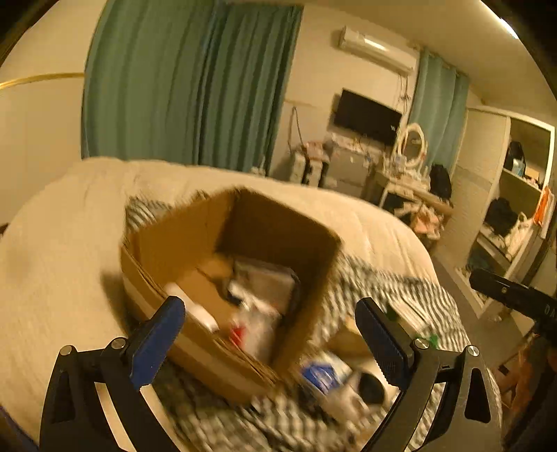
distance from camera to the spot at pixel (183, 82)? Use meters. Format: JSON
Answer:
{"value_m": 1.47}
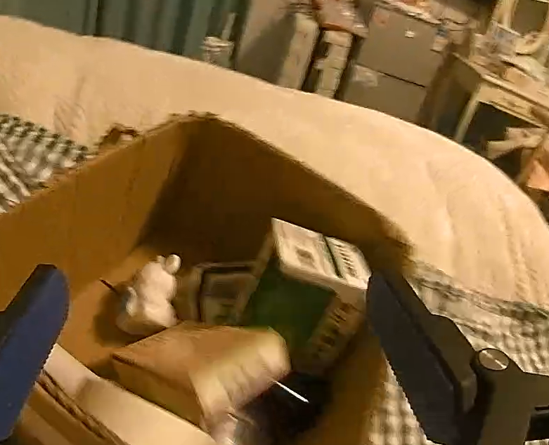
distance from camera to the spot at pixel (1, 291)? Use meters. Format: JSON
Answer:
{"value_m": 0.23}
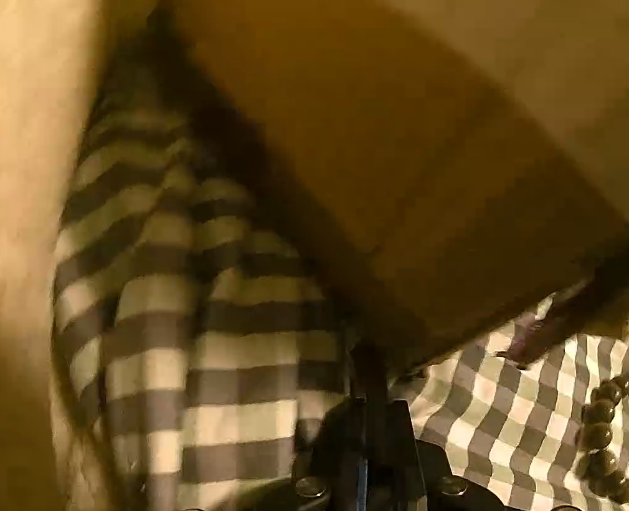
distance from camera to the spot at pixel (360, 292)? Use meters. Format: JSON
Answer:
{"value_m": 0.09}
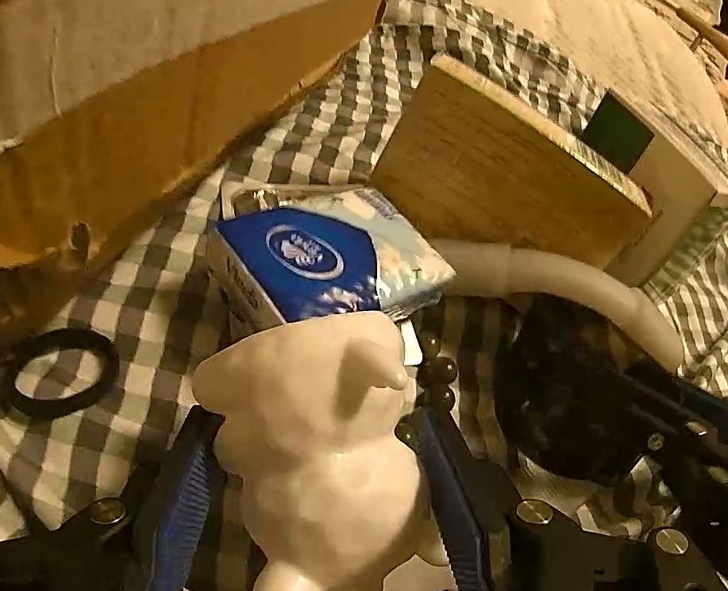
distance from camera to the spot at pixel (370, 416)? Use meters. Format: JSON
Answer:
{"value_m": 0.09}
